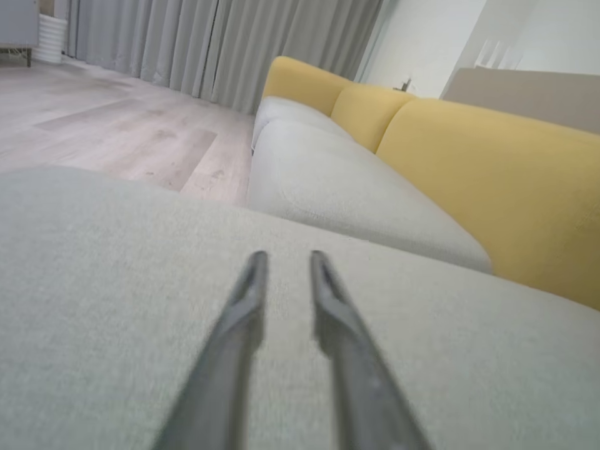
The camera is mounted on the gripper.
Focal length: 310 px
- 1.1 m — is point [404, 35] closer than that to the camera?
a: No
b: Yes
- a: No
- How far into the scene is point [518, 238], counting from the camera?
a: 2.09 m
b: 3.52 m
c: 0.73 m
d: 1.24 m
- c: 0.73 m
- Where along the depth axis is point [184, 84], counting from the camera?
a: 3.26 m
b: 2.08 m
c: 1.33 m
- a: 3.26 m
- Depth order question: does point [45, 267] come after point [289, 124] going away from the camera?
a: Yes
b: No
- b: No
